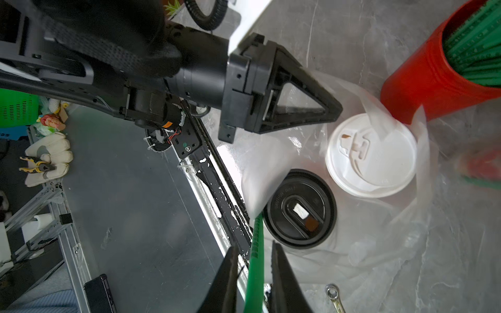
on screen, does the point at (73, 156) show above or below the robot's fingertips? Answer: above
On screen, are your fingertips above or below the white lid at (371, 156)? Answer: below
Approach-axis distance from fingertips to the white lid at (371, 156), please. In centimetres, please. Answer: 10.0
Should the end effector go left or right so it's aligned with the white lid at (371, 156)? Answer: right
